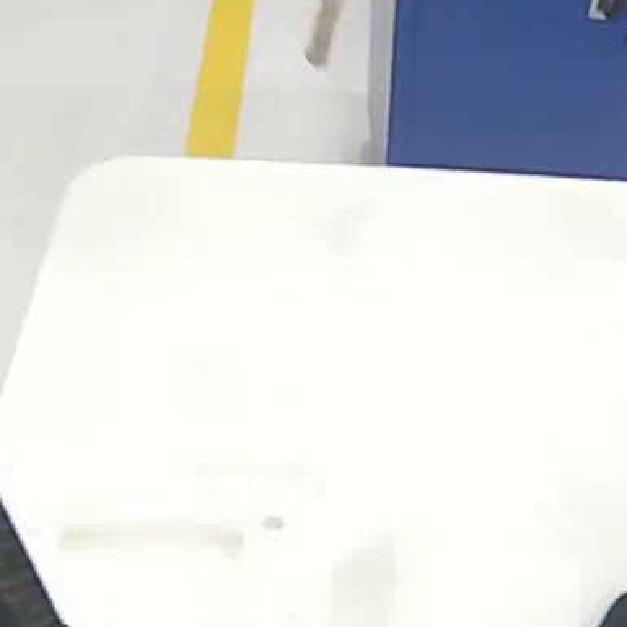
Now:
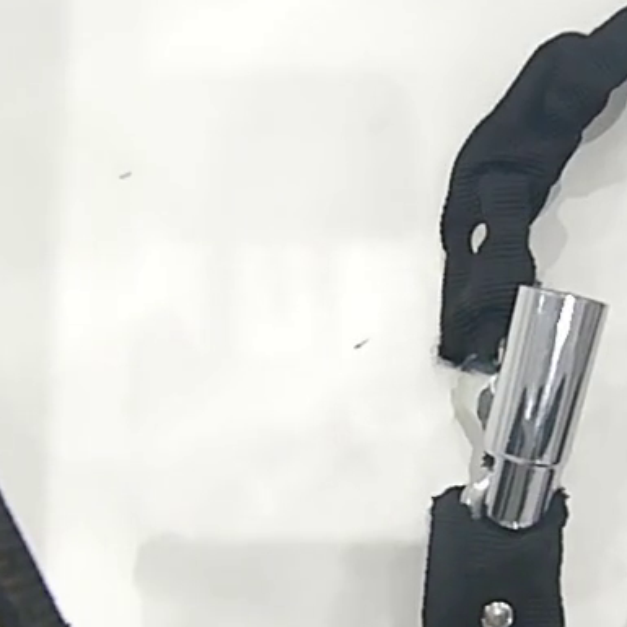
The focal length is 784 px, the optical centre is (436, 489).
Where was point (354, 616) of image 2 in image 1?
out of view
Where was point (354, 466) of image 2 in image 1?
out of view
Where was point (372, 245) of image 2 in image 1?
out of view
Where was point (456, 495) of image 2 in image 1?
out of view
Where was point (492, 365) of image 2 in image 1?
out of view
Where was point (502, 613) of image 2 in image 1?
out of view
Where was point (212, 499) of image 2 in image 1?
out of view
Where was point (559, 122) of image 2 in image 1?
out of view
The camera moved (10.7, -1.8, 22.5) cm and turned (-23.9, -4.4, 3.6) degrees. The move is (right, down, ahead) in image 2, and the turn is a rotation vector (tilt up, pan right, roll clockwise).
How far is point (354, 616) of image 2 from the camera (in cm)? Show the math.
Match in image 1: out of view, so can't triangulate
Estimated depth ≈ 18.4 cm
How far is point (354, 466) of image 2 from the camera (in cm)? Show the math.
Match in image 1: out of view, so can't triangulate
Estimated depth ≈ 18.9 cm
